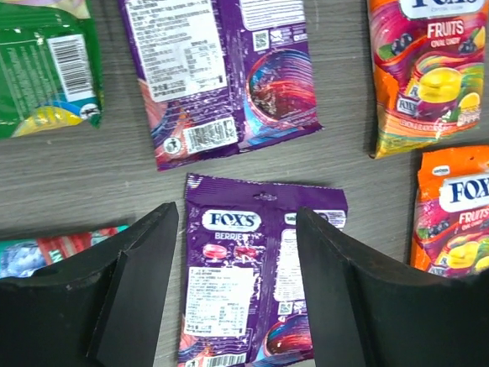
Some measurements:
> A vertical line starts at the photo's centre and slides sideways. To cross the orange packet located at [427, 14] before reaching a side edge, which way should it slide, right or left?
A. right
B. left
A. right
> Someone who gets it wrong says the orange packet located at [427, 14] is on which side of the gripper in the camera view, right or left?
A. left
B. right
A. left
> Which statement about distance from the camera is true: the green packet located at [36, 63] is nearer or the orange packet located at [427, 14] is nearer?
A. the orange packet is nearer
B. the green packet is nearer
B. the green packet is nearer
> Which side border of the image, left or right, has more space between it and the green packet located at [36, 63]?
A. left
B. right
B. right
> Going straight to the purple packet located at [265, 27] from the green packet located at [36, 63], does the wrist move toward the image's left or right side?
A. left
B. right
B. right
